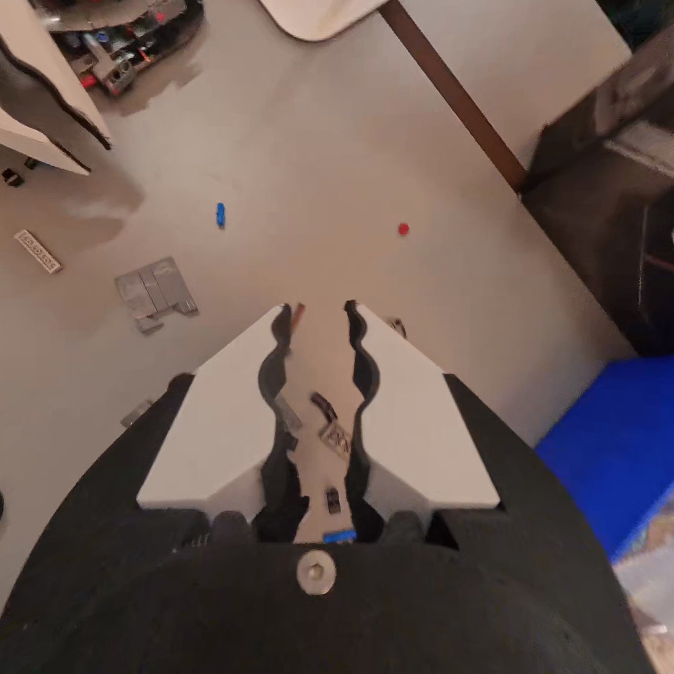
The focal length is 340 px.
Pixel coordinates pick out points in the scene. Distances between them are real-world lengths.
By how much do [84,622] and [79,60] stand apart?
31.2 centimetres

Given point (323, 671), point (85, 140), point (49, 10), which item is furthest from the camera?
point (85, 140)

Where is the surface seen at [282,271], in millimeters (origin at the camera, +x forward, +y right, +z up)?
(247, -42, 48)

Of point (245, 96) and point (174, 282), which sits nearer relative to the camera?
point (174, 282)

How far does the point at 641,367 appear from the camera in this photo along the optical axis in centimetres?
26.2

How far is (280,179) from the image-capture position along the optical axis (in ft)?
0.821

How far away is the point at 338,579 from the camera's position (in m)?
0.049

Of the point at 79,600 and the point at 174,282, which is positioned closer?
the point at 79,600

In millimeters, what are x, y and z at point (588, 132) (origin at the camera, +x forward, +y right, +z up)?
(235, 165, 135)

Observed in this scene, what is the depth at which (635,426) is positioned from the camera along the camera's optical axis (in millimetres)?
223

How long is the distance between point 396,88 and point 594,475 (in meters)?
0.309

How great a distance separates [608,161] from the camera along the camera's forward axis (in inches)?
8.68

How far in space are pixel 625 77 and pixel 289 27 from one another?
0.751ft

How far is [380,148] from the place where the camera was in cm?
26.7

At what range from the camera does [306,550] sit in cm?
5.2

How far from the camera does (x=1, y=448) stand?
20.5cm

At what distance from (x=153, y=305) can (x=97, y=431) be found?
92mm

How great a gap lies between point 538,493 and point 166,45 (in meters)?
0.327

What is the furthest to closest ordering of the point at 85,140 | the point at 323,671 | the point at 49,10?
the point at 85,140, the point at 49,10, the point at 323,671

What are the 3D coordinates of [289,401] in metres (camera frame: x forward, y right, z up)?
(0.243, -0.036, -0.048)

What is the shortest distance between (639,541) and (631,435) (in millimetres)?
65

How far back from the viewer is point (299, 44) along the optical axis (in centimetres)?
25.9

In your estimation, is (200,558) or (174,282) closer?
(200,558)
